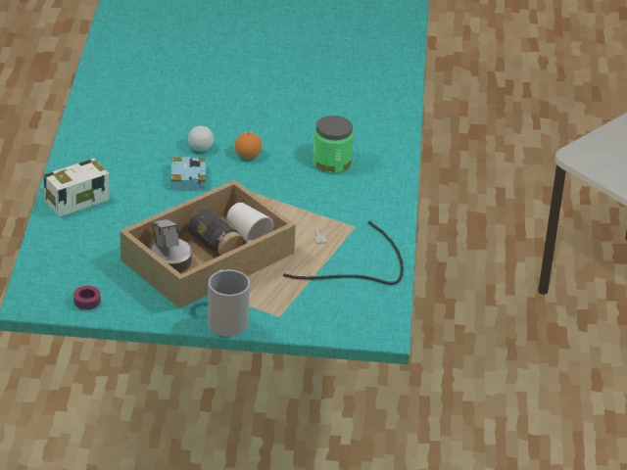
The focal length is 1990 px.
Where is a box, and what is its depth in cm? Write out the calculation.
Pixel: (188, 173)
Edge pixels: (171, 173), (205, 173)
Size in the image = 205 - 171 = 34 px
Physical size ~ 7.2 cm
Depth = focal length * physical size / size in the image = 1990 * 7.2 / 34 = 421.4 cm
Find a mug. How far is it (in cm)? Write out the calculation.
Pixel: (228, 303)
Edge pixels: (228, 270), (228, 336)
Size in the image = 336 - 270 = 66 px
Physical size ~ 12.9 cm
Depth = focal length * physical size / size in the image = 1990 * 12.9 / 66 = 389.0 cm
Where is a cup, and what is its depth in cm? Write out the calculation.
Pixel: (249, 221)
Edge pixels: (235, 203), (263, 235)
Size in the image = sqrt((263 - 235)**2 + (235 - 203)**2) = 43 px
Physical size ~ 8.9 cm
Depth = focal length * physical size / size in the image = 1990 * 8.9 / 43 = 411.9 cm
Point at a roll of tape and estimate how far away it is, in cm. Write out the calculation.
Pixel: (86, 302)
Edge pixels: (73, 297), (100, 297)
Size in the image = 100 - 73 = 27 px
Physical size ~ 5.2 cm
Depth = focal length * physical size / size in the image = 1990 * 5.2 / 27 = 383.3 cm
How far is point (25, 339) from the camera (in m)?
5.258
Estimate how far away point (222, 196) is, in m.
4.194
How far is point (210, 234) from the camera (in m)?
4.088
